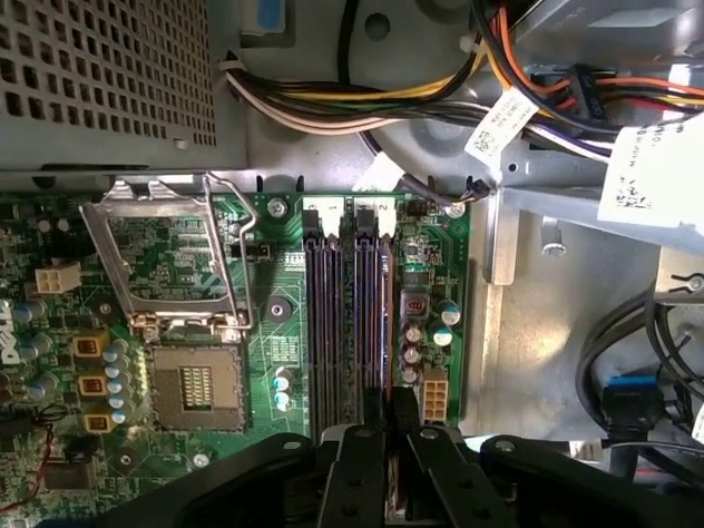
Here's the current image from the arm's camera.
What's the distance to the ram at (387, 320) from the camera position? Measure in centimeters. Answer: 18.3 cm
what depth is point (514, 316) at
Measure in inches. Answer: 8.1 in
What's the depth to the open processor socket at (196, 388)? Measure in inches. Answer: 7.8 in
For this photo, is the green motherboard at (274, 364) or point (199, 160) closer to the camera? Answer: point (199, 160)
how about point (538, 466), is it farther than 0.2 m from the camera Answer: no
